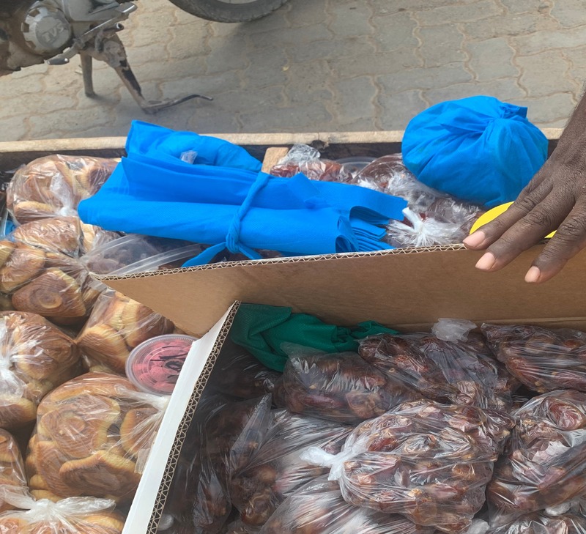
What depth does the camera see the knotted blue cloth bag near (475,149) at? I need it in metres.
1.048 metres
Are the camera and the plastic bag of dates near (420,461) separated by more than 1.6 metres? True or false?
false
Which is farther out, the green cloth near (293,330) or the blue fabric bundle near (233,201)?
the blue fabric bundle
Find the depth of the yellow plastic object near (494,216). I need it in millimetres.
956 millimetres
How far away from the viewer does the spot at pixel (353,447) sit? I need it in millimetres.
812 millimetres
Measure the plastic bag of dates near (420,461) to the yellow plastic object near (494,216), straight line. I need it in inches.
12.6 inches
